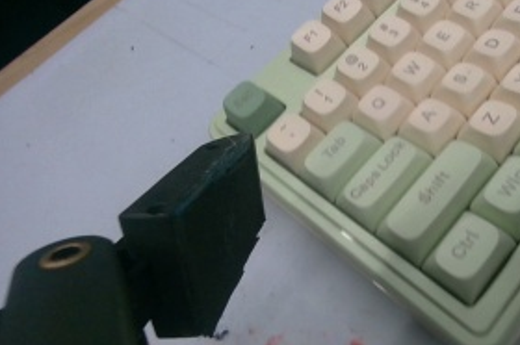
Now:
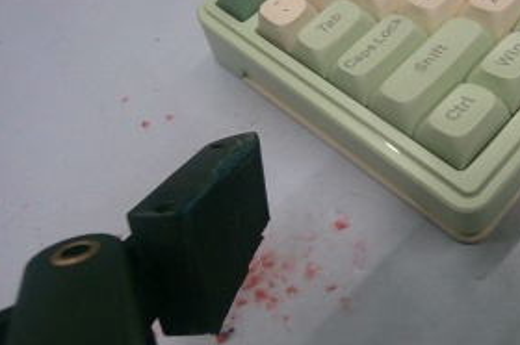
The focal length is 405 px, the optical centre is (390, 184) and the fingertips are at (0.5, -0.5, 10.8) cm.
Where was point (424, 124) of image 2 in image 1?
[432, 260]
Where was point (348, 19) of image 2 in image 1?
[352, 143]
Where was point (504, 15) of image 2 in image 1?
[503, 138]
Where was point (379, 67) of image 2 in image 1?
[385, 197]
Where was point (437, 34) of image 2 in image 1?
[439, 159]
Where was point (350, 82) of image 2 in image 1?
[356, 210]
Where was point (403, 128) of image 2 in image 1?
[411, 258]
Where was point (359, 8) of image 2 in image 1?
[362, 130]
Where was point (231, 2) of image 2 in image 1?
[240, 123]
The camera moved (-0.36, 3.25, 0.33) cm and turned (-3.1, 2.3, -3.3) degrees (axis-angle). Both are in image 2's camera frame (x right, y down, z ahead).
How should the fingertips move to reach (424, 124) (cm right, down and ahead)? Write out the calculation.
Match in image 1: (432, 260)
Lens distortion: small
Without the rotation = (432, 260) rotated by (3.1, -2.3, 3.3) degrees = (412, 239)
Disparity in y = 239 − 124 = 115 px
Pixels from centre = 239 − 184 = 55 px
Depth = (focal length × move down − pixels from centre × move ahead) / disparity = (405 × 3.25 − 55 × 0.33) / 115 = (1316.25 − 18.15) / 115 = 1298.1 / 115 = 11.3 cm
Right of the camera = (x − centre x) × depth / focal length = (424 − 390) × 11.3 / 405 = 0.9 cm
Down from the camera = (y − centre y) × depth / focal length = (124 − 184) × 11.3 / 405 = -1.7 cm
Offset = (right, down, depth) − fingertips = (0.9, -1.7, 11.3) − (0.5, -0.5, 10.8) = (0.4, -1.2, 0.5) cm
Between the fingers? maybe
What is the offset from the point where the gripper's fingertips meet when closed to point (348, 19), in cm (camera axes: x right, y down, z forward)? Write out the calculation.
Match in image 1: (352, 143)
Lens distortion: small
Without the rotation = (352, 143) rotated by (3.1, -2.3, 3.3) degrees = (338, 118)
Disparity in y = 118 − 19 = 99 px
Pixels from centre = 118 − 184 = -66 px
Depth = (focal length × move down − pixels from centre × move ahead) / disparity = (405 × 3.25 − (-66) × 0.33) / 99 = (1316.25 − (-21.78)) / 99 = 1338.03 / 99 = 13.5 cm
Right of the camera = (x − centre x) × depth / focal length = (348 − 390) × 13.5 / 405 = -1.4 cm
Down from the camera = (y − centre y) × depth / focal length = (19 − 184) × 13.5 / 405 = -5.5 cm
Offset = (right, down, depth) − fingertips = (-1.4, -5.5, 13.5) − (0.5, -0.5, 10.8) = (-1.9, -5.0, 2.7) cm
Between the fingers? no
